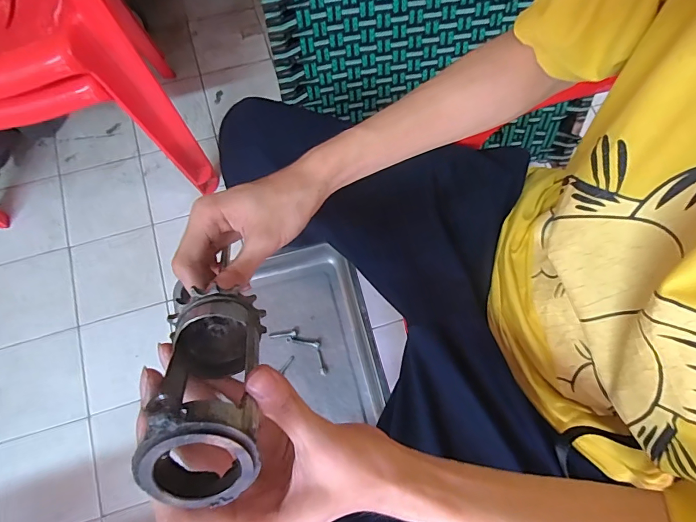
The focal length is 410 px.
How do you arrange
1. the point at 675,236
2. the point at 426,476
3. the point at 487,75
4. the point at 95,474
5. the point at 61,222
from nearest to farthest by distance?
the point at 426,476
the point at 675,236
the point at 487,75
the point at 95,474
the point at 61,222

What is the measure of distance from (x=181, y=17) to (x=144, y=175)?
1.647 feet

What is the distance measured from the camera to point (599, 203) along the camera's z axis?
29.9 cm

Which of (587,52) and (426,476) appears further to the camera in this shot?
(587,52)

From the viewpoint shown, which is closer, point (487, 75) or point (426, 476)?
point (426, 476)

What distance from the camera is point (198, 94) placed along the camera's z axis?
1116 mm

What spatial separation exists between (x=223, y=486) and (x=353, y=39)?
28.30 inches

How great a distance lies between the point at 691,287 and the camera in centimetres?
22.1

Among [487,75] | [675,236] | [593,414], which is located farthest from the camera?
[593,414]

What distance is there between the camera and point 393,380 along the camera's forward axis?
2.966 ft

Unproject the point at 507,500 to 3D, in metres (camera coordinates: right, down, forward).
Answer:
(0.095, 0.142, 0.240)

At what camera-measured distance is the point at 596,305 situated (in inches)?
13.08

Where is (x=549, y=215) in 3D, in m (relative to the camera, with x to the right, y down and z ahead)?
(0.209, -0.047, 0.424)

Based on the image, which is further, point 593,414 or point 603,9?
point 593,414

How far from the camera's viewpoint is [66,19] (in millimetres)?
591

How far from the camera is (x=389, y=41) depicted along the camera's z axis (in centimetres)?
72.2

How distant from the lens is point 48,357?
3.034ft

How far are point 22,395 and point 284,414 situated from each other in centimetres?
101.1

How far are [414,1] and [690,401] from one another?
67.9cm

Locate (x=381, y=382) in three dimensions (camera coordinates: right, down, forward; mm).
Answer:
(50, 181, 604)

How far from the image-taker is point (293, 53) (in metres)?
0.704

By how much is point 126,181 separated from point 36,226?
0.242 m

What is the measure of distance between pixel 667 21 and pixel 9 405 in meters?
1.230
